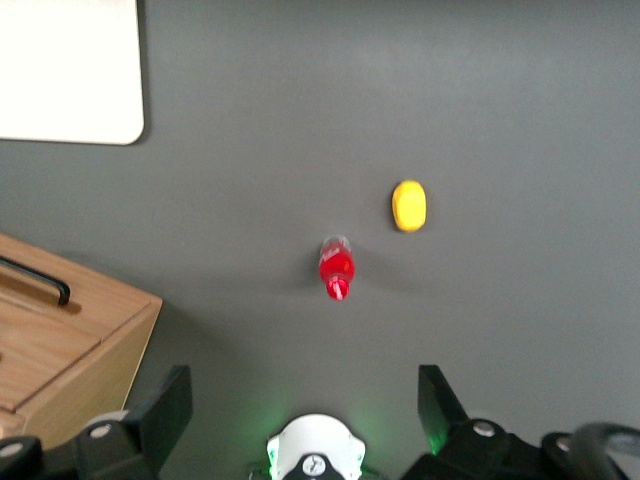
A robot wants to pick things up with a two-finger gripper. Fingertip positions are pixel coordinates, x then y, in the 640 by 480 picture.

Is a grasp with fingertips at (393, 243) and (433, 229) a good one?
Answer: No

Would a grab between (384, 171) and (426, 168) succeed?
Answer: No

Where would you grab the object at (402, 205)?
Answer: [[385, 206], [427, 203]]

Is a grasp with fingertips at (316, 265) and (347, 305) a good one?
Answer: Yes

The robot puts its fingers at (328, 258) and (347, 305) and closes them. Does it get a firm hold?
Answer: Yes

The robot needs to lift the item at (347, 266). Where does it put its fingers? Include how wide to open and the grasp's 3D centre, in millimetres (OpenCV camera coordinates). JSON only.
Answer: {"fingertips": [[314, 286], [357, 270]], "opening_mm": 60, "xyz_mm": [14, 50, 504]}

